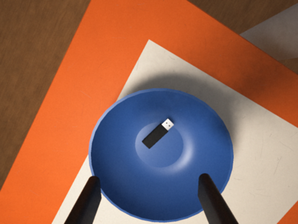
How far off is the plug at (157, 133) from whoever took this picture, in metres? 0.227 m
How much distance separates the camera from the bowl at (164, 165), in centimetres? 24.4 cm
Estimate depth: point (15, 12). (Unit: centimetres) 85.6 cm
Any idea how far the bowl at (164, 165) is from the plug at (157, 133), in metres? 0.053 m
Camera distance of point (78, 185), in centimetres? 26.4 cm
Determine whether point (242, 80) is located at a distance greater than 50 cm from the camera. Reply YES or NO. NO
